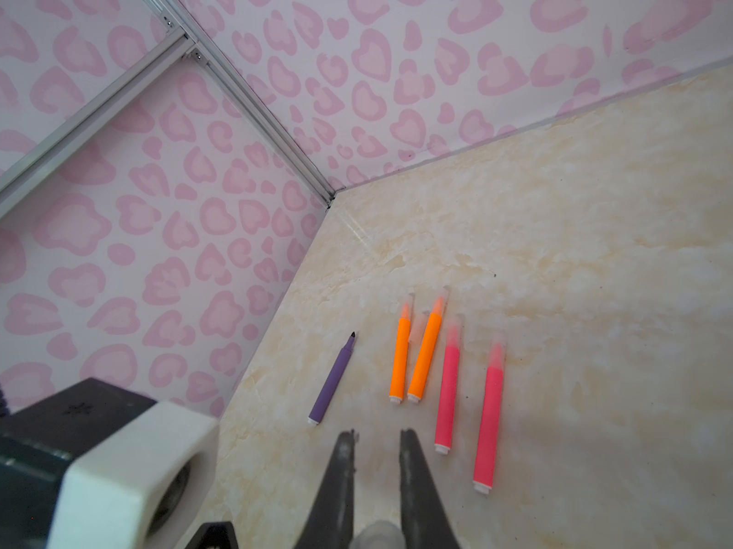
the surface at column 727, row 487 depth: 0.18m.
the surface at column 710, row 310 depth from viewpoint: 0.23m.
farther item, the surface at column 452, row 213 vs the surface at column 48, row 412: The surface at column 452, row 213.
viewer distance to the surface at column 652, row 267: 0.27m.
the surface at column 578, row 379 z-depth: 0.26m.
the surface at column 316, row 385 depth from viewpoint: 0.44m.
